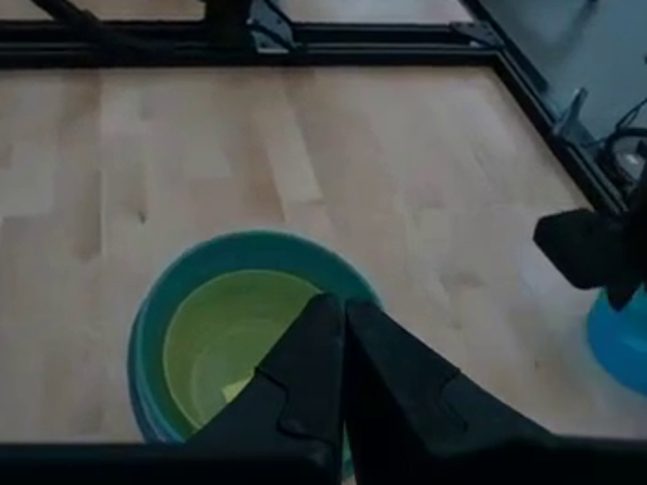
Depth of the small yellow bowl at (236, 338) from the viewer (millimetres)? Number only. 367
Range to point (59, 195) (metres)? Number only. 0.549
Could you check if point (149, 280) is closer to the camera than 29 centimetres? nope
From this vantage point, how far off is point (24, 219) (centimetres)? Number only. 52.3
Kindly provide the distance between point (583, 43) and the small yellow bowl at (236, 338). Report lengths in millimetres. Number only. 2798
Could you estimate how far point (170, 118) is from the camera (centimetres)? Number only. 65.1
